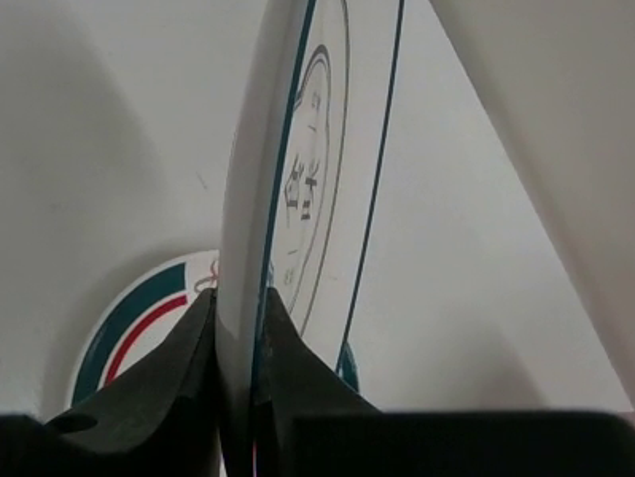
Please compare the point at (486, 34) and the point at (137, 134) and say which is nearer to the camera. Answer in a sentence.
The nearer one is the point at (137, 134).

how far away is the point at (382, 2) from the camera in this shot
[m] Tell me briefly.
About 0.193 m.

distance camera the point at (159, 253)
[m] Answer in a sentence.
I'd estimate 0.341 m.

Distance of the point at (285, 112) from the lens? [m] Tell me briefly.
Roughly 0.098 m.

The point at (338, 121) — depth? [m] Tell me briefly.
Close to 0.181 m.

